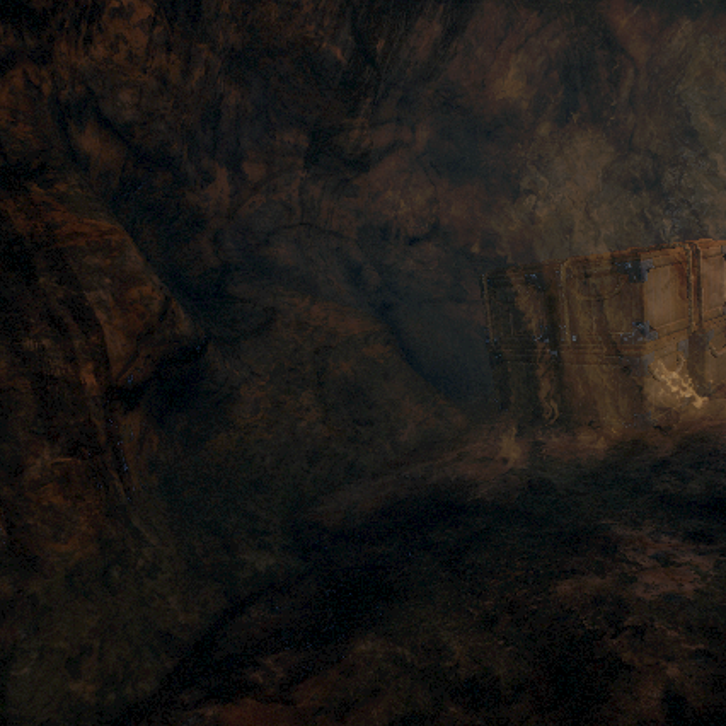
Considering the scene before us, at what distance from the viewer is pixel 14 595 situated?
254 centimetres

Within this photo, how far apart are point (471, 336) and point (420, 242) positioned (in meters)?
1.73

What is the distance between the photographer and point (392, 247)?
876cm

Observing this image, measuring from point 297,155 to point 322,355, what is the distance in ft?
8.69

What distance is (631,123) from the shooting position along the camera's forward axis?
29.9ft

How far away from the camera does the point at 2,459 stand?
2995mm

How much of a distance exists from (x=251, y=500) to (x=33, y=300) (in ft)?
7.07

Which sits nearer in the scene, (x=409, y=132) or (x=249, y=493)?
(x=249, y=493)

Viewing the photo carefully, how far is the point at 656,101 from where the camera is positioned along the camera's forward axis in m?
8.96

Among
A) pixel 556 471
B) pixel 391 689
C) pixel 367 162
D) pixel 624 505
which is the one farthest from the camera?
pixel 367 162

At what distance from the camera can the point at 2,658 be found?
8.05ft

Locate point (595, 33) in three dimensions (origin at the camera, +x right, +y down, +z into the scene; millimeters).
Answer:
(3450, -4829, 7961)

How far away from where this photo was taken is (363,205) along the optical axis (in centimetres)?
782

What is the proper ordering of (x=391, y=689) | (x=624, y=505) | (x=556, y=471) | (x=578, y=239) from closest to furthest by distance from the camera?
(x=391, y=689) < (x=624, y=505) < (x=556, y=471) < (x=578, y=239)

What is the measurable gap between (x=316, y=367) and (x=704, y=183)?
299 inches

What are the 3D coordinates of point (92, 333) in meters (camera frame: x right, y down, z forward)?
(-1.59, -0.17, 3.51)

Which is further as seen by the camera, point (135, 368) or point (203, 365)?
point (203, 365)

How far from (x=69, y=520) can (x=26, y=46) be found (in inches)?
122

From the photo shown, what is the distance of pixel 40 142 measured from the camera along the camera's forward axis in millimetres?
3877

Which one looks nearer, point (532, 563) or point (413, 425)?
point (532, 563)

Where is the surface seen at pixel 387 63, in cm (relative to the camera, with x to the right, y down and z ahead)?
(35, -366, 695)

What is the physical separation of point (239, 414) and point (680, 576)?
3.77 m

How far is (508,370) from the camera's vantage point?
649 cm
